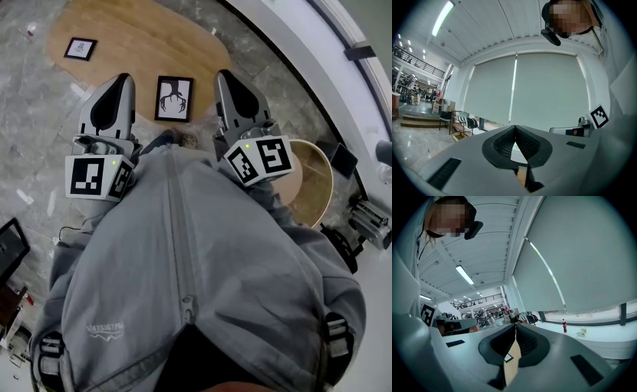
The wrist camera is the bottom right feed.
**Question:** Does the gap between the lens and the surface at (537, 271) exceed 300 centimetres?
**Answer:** No

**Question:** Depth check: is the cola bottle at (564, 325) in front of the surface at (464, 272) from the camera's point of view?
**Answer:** Yes

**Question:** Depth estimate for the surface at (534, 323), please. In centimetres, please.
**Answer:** 144.2 centimetres

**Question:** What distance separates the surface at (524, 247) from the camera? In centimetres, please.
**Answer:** 143.4 centimetres

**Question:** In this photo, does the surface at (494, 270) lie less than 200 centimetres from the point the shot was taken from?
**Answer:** No

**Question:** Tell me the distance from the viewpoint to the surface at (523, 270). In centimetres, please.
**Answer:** 185.7 centimetres

